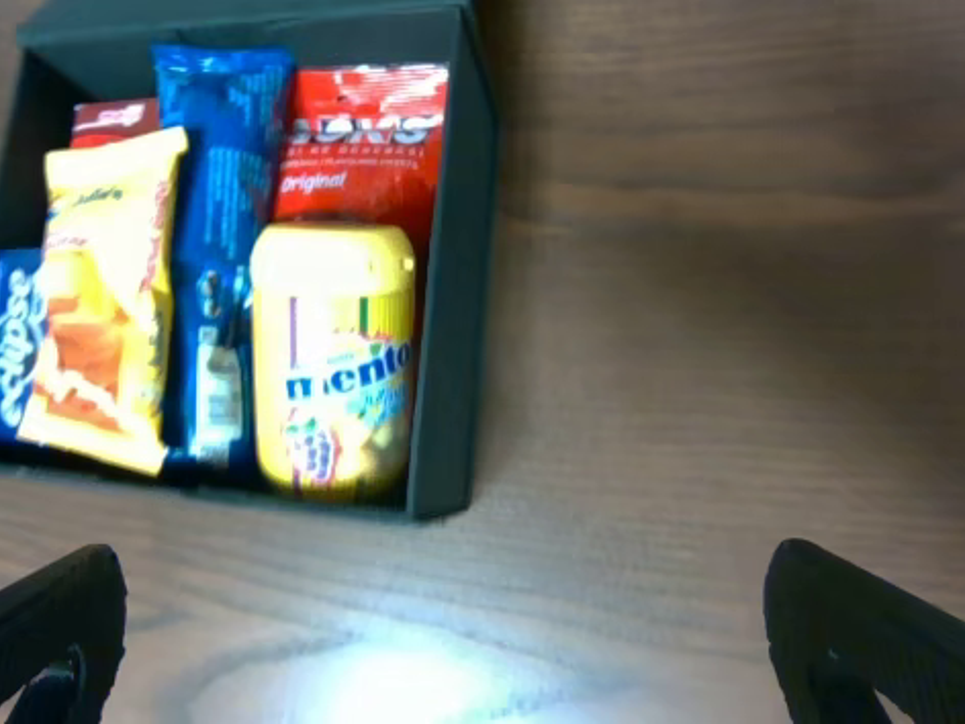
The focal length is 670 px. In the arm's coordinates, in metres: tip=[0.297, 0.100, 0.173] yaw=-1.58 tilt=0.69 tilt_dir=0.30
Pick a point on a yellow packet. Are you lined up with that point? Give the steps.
Yellow packet: pixel (103, 277)
Spot straight below the gripper: (546, 535)
Error right in the picture ≈ -0.145 m
Error up in the picture ≈ 0.090 m
Picture right, in the arm's axes = (cos(yaw), sin(yaw)) = (cos(-1.58), sin(-1.58)) = (-0.009, -1.000)
Picture up, in the arm's axes = (-sin(yaw), cos(yaw)) = (1.000, -0.009)
Move = error right × picture right + error up × picture up = -0.145 × (-0.009, -1.000) + 0.090 × (1.000, -0.009) = (0.091, 0.144) m
Goal = tip + move = (0.297, 0.100) + (0.091, 0.144) = (0.388, 0.244) m
Length of the move = √(0.091² + 0.144²) = 0.170 m
Lined up (within 0.02 m)? 0.170 ≥ 0.02, so no
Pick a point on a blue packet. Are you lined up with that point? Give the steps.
Blue packet: pixel (17, 332)
Spot straight below the gripper: (546, 535)
Error right in the picture ≈ -0.196 m
Error up in the picture ≈ 0.077 m
Picture right, in the arm's axes = (cos(yaw), sin(yaw)) = (cos(-1.58), sin(-1.58)) = (-0.009, -1.000)
Picture up, in the arm's axes = (-sin(yaw), cos(yaw)) = (1.000, -0.009)
Move = error right × picture right + error up × picture up = -0.196 × (-0.009, -1.000) + 0.077 × (1.000, -0.009) = (0.079, 0.195) m
Goal = tip + move = (0.297, 0.100) + (0.079, 0.195) = (0.376, 0.295) m
Length of the move = √(0.079² + 0.195²) = 0.210 m
Lined up (within 0.02 m)? 0.210 ≥ 0.02, so no
